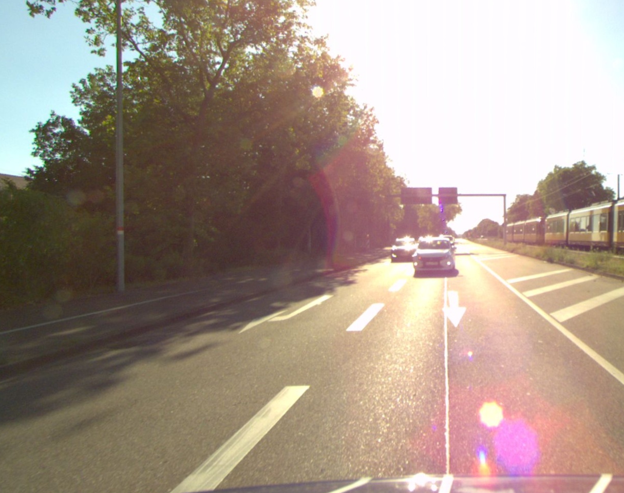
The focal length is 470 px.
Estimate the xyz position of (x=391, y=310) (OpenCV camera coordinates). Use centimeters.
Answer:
(188, 145, 1057)

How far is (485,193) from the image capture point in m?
49.4

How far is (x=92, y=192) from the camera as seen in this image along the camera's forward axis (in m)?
33.0

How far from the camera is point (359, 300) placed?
12.5 m

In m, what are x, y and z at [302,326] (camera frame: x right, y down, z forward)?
(-0.05, 1.55, 9.44)

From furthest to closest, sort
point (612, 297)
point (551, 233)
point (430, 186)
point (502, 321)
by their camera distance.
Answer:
1. point (430, 186)
2. point (551, 233)
3. point (612, 297)
4. point (502, 321)

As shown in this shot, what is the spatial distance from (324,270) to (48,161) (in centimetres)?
2863

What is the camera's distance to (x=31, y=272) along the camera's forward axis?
13.4 meters

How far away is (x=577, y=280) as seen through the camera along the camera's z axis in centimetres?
1385

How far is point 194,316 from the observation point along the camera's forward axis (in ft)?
36.2

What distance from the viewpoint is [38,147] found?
46.4 meters

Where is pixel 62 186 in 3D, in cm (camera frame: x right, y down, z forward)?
(-1685, -438, 4074)

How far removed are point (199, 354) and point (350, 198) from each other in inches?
1081

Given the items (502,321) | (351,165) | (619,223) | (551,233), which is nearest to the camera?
(502,321)

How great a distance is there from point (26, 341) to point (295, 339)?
407cm

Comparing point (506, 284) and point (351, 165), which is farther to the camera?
point (351, 165)

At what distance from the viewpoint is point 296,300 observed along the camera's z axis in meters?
13.5

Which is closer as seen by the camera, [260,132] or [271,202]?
[260,132]

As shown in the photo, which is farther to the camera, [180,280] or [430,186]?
[430,186]

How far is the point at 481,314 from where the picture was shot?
30.2ft

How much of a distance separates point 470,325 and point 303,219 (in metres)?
22.0

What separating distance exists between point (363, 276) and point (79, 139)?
97.4 ft

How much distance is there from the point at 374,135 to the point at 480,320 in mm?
29396
